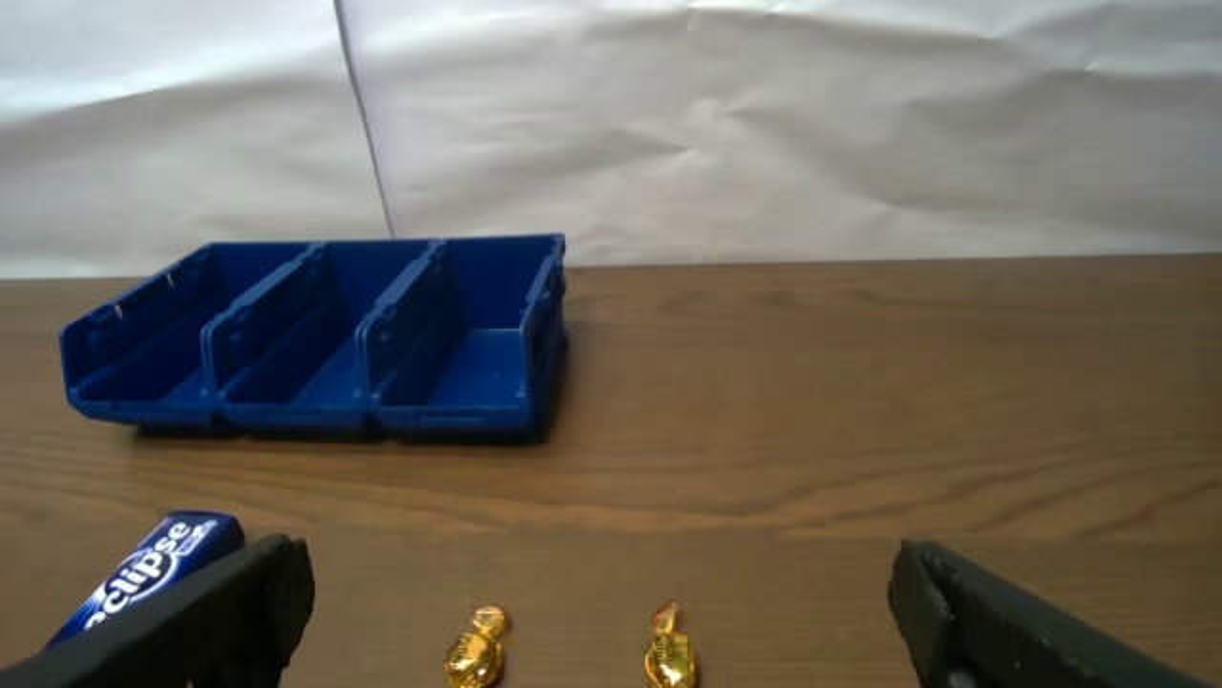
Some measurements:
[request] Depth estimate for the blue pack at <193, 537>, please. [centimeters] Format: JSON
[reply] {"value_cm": 30.0}
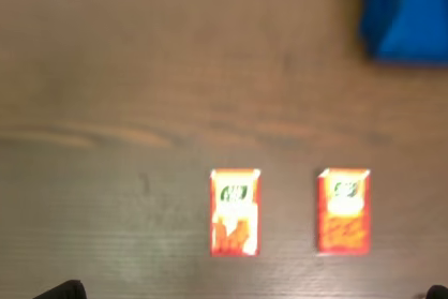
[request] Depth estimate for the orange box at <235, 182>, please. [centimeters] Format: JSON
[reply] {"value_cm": 26.4}
